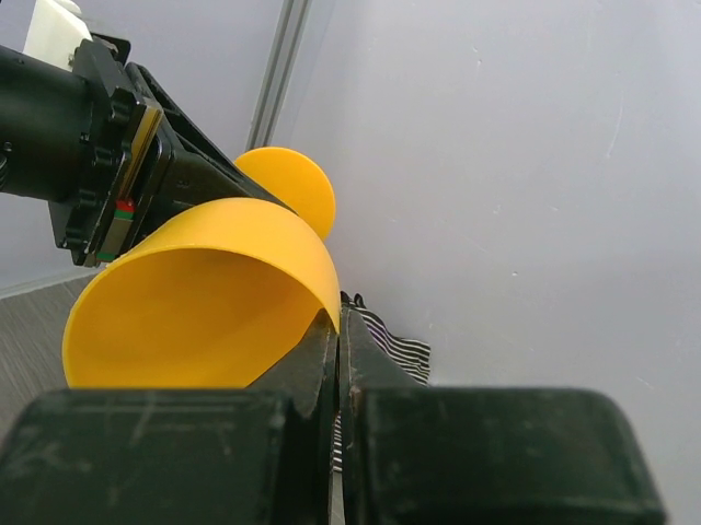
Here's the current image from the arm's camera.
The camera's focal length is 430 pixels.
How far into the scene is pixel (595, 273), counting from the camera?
52.2 centimeters
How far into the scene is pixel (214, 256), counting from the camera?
17.6 centimeters
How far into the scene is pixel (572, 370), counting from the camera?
56.8 centimeters
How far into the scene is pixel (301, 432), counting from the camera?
4.5 centimeters
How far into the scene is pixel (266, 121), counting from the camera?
75.4 centimeters
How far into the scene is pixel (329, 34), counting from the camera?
65.7 centimeters
